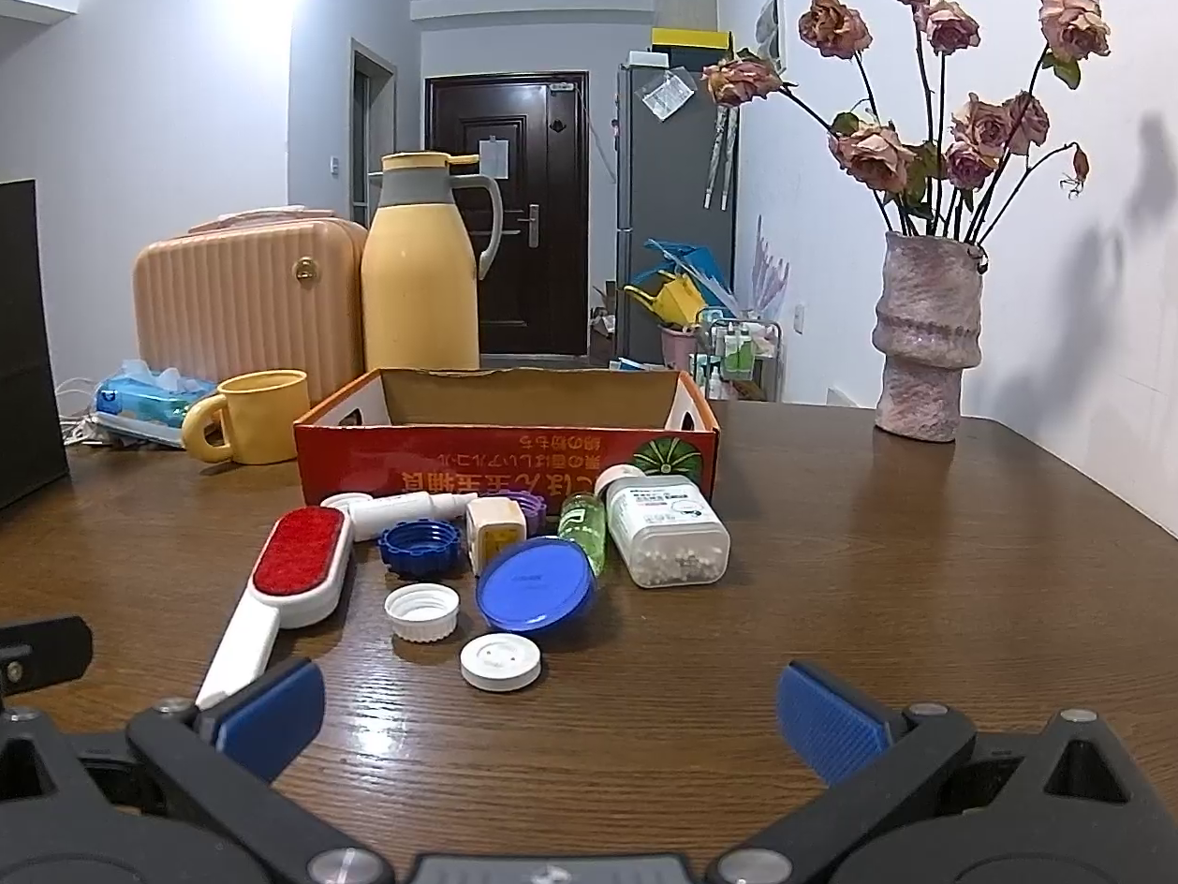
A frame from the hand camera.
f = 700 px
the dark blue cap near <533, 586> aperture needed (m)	0.065
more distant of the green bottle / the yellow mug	yellow mug
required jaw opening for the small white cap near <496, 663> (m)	0.039
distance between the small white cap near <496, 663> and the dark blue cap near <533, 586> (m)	0.055
